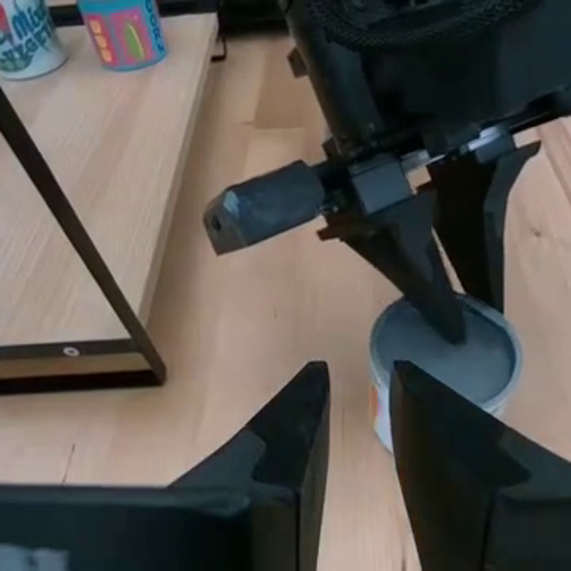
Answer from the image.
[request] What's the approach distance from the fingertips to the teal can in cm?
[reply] 38.2 cm.
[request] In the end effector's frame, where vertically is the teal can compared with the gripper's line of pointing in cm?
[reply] 11.3 cm up.
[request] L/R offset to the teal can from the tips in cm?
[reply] 16.2 cm left.
